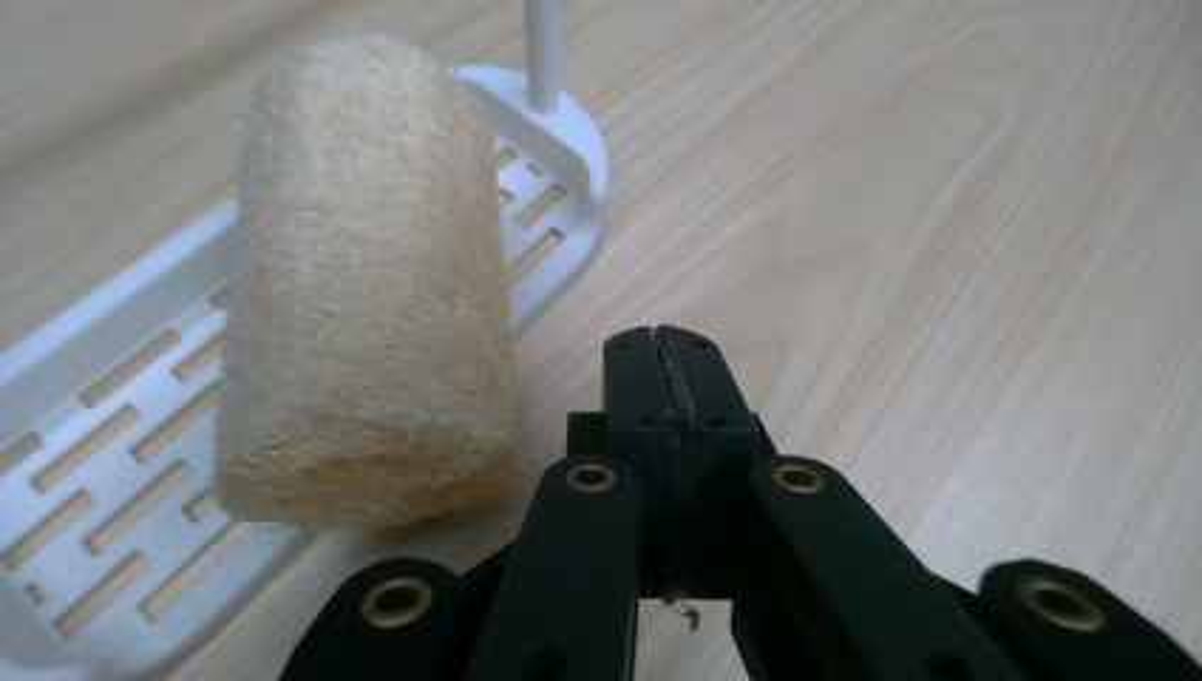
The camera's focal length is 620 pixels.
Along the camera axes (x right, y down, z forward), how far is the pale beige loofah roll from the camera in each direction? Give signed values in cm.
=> (-3.6, -0.8, 9.2)
